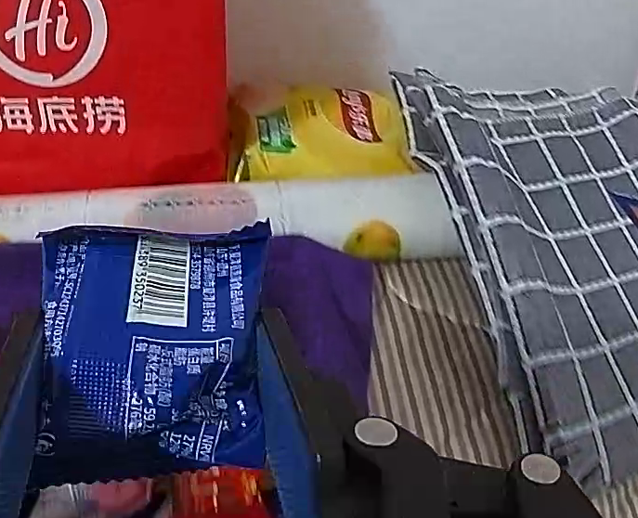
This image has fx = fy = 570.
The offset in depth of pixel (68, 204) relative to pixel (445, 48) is -14 centimeters.
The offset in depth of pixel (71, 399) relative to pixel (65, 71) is -21 centimeters.
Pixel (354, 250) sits 37 centimeters from the camera.
